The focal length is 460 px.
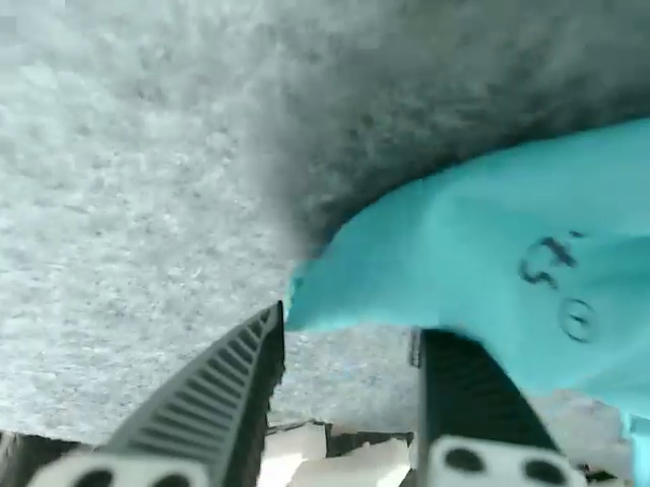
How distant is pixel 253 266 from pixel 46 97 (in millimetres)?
68

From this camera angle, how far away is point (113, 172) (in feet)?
0.357

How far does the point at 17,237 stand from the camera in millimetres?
122

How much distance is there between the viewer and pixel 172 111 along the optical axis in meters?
0.098

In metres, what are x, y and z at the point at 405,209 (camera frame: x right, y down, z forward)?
(0.020, -0.009, 0.109)

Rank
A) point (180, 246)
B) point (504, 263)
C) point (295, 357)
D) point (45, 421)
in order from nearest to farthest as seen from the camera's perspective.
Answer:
point (504, 263) → point (180, 246) → point (295, 357) → point (45, 421)

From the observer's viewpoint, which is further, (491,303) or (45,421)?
(45,421)

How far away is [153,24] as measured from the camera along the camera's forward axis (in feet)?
0.277

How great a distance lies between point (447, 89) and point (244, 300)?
0.295ft

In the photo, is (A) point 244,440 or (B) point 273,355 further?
(B) point 273,355

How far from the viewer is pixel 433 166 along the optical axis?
0.115m

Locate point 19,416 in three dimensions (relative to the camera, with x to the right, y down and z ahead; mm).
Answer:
(-134, 75, 202)

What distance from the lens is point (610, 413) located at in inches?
9.89

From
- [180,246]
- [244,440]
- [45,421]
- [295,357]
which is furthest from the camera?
[45,421]

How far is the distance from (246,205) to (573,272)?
8.0cm

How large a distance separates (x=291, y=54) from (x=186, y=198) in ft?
0.152

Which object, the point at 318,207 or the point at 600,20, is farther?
the point at 318,207

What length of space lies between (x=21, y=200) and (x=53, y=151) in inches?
0.77

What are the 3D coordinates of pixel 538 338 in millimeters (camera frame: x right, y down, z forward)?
(51, 22, 108)

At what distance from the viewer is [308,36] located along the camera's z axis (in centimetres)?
8.8

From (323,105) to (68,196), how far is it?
0.219ft

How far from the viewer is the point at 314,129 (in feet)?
0.342

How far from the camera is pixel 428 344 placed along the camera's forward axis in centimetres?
11.1
